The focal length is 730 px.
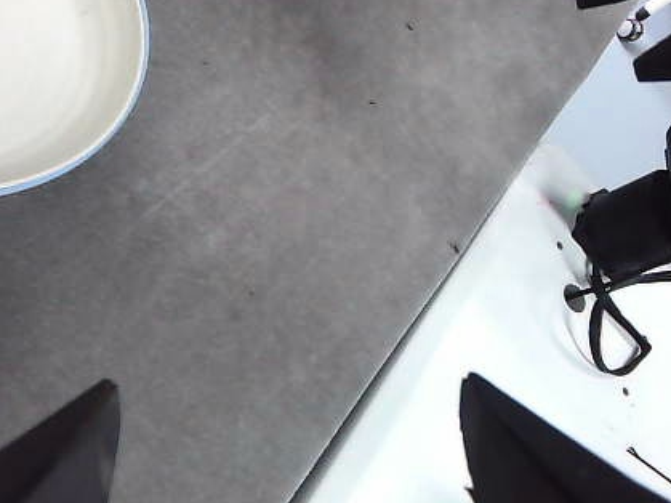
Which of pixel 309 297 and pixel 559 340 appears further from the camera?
pixel 559 340

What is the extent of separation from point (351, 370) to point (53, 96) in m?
0.201

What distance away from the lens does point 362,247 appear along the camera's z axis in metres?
0.419

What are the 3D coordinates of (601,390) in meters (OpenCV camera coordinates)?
(0.175, 0.091, 0.497)

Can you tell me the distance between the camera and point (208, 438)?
0.332 meters

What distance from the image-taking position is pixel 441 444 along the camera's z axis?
0.408 metres

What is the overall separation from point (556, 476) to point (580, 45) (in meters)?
0.598

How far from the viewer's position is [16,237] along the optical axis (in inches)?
12.19

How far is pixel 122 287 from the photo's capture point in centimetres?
33.0

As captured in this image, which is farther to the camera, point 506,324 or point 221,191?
point 506,324

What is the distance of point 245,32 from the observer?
0.417 meters

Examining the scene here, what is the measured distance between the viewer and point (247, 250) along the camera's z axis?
37.4 centimetres

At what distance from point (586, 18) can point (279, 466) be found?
1.611ft

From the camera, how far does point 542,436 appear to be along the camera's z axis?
3.93 inches

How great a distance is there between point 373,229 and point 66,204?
177mm

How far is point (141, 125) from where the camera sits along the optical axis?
0.361 metres

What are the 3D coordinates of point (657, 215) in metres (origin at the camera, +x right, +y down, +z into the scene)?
(0.205, -0.023, 0.479)

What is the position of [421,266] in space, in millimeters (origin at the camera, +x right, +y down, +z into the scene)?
(52, 9, 440)

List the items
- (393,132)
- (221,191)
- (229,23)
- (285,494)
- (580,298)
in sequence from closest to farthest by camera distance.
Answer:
1. (285,494)
2. (221,191)
3. (229,23)
4. (393,132)
5. (580,298)

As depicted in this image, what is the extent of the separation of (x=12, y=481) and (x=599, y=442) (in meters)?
0.454

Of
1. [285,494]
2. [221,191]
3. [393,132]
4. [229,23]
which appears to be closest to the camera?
[285,494]

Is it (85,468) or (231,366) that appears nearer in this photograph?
(85,468)

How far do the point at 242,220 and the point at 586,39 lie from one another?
0.402m
